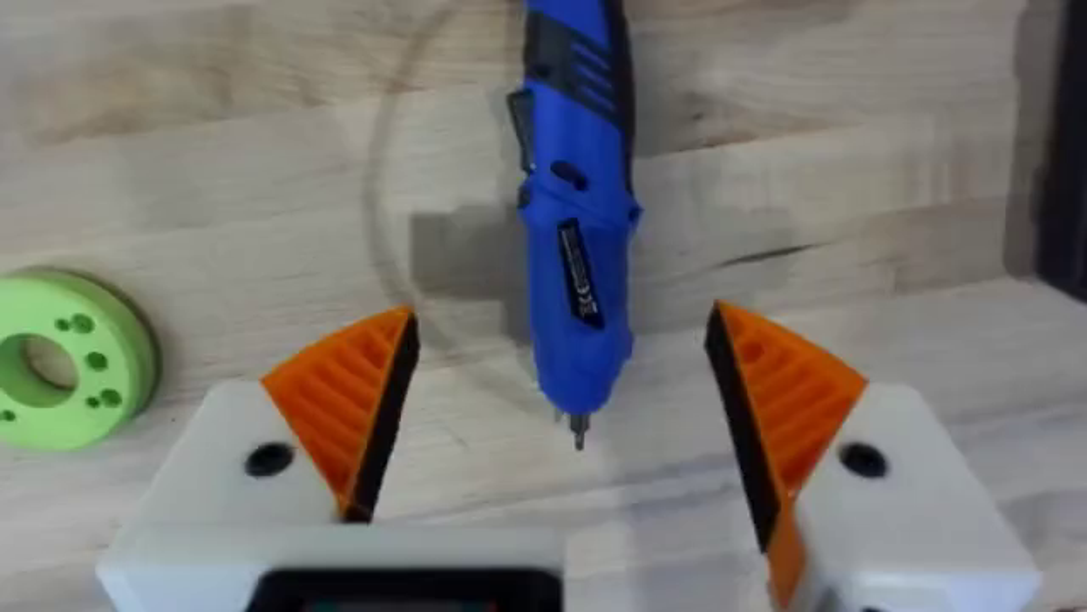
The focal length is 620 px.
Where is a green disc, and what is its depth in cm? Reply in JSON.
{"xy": [58, 308], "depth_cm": 28.1}
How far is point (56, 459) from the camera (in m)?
0.324
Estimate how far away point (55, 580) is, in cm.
34.5
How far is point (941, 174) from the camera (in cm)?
31.2
